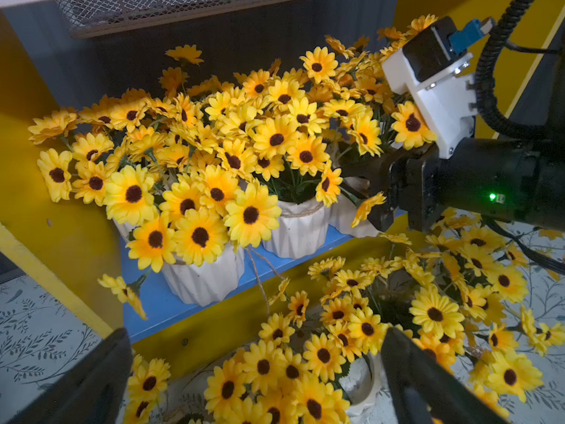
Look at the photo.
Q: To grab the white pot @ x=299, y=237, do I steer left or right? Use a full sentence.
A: Relative to the end effector, the white pot @ x=299, y=237 falls on the right.
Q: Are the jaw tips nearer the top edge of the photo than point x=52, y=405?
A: Yes.
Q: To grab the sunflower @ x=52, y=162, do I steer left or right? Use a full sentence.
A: Relative to the end effector, the sunflower @ x=52, y=162 falls on the left.
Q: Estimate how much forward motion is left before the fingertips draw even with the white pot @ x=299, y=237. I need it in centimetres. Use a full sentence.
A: Measured along the approach axis, the fingertips are short of the white pot @ x=299, y=237 by 15.8 centimetres.
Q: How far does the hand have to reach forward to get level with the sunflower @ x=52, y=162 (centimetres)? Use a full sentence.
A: The sunflower @ x=52, y=162 lies ahead of the gripper tips, along the gripper axis, by 12.9 centimetres.
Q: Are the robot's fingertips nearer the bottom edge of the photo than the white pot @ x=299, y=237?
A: Yes.
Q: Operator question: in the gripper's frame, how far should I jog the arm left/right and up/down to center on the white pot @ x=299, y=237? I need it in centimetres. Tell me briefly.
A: Shift 4.6 centimetres right and 7.0 centimetres down.
